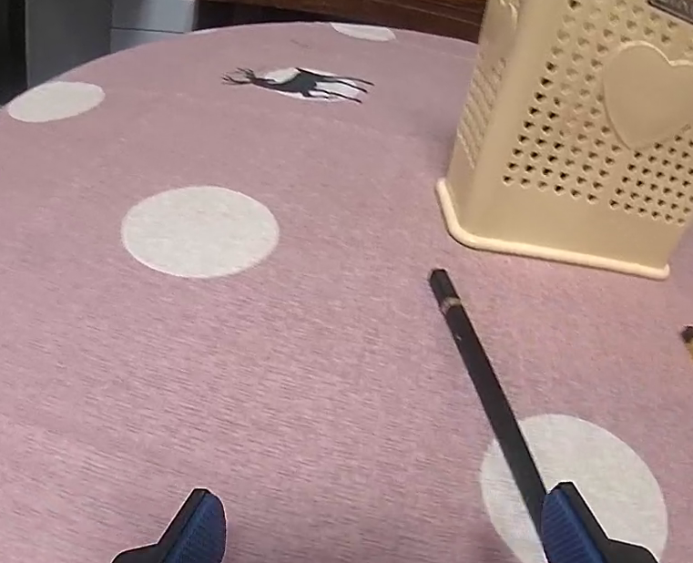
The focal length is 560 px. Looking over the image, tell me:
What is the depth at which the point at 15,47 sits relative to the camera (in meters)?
0.655

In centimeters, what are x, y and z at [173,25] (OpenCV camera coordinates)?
(-30.4, -45.3, 87.3)

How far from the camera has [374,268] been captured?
0.241 m

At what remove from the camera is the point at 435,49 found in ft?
1.791

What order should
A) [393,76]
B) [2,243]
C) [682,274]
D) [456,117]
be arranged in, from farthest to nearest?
1. [393,76]
2. [456,117]
3. [682,274]
4. [2,243]

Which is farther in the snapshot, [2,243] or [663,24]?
[2,243]

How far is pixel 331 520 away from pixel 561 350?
12.5 centimetres

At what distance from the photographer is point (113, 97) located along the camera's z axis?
0.348 metres

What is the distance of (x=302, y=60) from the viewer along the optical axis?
450 mm

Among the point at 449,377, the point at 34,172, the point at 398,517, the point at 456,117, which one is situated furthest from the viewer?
the point at 456,117

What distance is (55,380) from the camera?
169mm

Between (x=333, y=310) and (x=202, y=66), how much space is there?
29.1 cm

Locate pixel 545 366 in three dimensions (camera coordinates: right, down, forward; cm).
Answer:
(7.9, 3.3, 21.0)

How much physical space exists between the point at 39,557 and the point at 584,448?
18.1 centimetres

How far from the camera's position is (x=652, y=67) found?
0.654ft

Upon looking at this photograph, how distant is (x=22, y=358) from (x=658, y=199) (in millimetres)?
288

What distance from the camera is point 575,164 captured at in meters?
0.238

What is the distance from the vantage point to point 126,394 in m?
0.170

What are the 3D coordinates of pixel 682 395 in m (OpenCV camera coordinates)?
(0.147, 0.047, 0.209)

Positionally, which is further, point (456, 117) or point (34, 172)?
point (456, 117)

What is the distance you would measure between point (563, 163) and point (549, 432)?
0.124 meters

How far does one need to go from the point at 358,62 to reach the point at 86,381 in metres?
0.384
